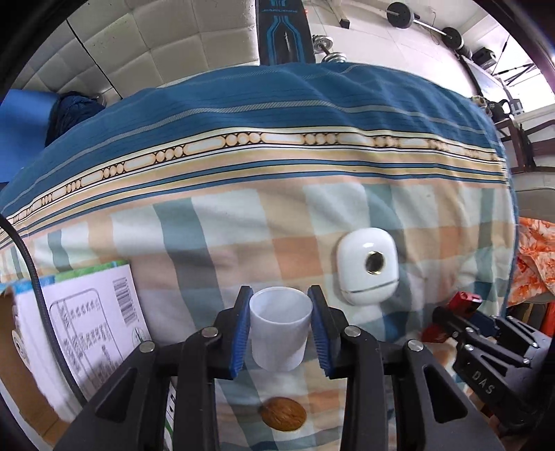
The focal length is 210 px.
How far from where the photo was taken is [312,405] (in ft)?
0.502

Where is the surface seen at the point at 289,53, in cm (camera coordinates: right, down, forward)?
(5.0, -86.6, 74.0)

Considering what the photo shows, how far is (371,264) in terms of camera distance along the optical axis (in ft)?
0.434

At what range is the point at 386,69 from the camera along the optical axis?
13.6 cm

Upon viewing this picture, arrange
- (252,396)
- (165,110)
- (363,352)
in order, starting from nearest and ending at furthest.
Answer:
(363,352) → (165,110) → (252,396)

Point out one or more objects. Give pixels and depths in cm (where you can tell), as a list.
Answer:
- checked bedspread (215, 243): 13.7 cm
- brown walnut (283, 415): 13.4 cm
- open cardboard box (87, 319)
- small white cup (279, 330): 9.6 cm
- padded headboard (139, 52)

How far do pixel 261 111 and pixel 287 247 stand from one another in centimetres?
9.5

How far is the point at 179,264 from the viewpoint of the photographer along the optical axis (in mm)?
136

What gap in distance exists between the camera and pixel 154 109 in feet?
0.397

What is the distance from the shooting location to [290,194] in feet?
0.448

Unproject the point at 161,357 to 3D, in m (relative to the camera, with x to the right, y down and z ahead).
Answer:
(-0.044, 0.045, 0.061)

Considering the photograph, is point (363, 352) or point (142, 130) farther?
point (142, 130)

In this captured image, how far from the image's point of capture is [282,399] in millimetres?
147

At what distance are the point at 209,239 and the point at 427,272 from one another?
0.594 ft

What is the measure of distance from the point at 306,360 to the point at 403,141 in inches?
7.45

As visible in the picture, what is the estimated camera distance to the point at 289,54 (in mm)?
741

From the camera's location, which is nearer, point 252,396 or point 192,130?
point 192,130

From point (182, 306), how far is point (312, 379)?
0.405 ft
